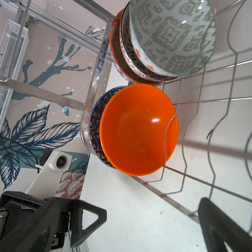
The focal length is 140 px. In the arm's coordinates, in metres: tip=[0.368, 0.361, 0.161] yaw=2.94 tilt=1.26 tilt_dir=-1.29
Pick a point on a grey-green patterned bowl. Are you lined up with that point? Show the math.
Grey-green patterned bowl: at (170, 37)
Going straight down, the gripper lands at: (228, 208)
Gap right in the image ≈ 0.026 m (as if seen from straight overhead; perspective puts the point's pixel left of the landing spot)
Gap up in the image ≈ 0.212 m
Image right, in the arm's axes = (cos(yaw), sin(yaw)) = (cos(2.94), sin(2.94)) = (-0.980, 0.200)
Image up, in the arm's axes = (-sin(yaw), cos(yaw)) = (-0.200, -0.980)
Move = gap right × image right + gap up × image up = 0.026 × (-0.980, 0.200) + 0.212 × (-0.200, -0.980) = (-0.068, -0.203) m
New position = tip + move = (0.368, 0.361) + (-0.068, -0.203) = (0.300, 0.158) m
Distance to move = √((-0.068)² + (-0.203)²) = 0.214 m
Lined up (within 0.02 m)? 0.214 ≥ 0.02, so no
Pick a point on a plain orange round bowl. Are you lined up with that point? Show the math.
Plain orange round bowl: at (137, 130)
Going straight down, the gripper lands at: (228, 208)
Gap right in the image ≈ -0.055 m
Gap up in the image ≈ 0.094 m
Image right, in the arm's axes = (cos(yaw), sin(yaw)) = (cos(2.94), sin(2.94)) = (-0.980, 0.200)
Image up, in the arm's axes = (-sin(yaw), cos(yaw)) = (-0.200, -0.980)
Move = gap right × image right + gap up × image up = -0.055 × (-0.980, 0.200) + 0.094 × (-0.200, -0.980) = (0.035, -0.103) m
New position = tip + move = (0.368, 0.361) + (0.035, -0.103) = (0.403, 0.258) m
Distance to move = √(0.035² + (-0.103)²) = 0.109 m
Lined up (within 0.02 m)? 0.109 ≥ 0.02, so no
